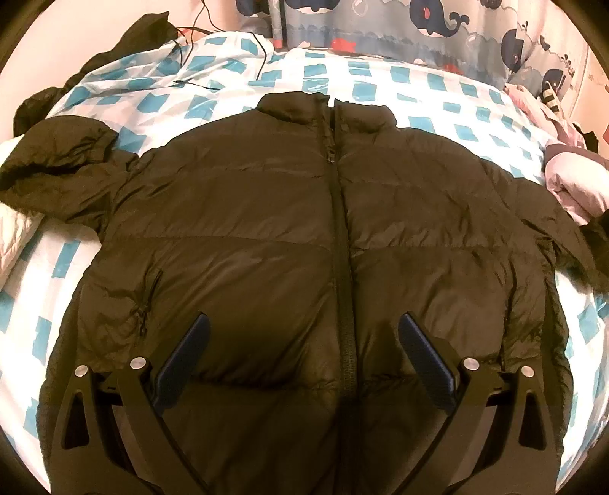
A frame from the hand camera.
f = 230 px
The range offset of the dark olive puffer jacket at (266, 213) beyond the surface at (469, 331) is 3.2 in.
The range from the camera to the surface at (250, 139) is 11.5 in.
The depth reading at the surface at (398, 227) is 8.2 in.
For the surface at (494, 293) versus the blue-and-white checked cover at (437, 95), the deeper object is the blue-and-white checked cover at (437, 95).
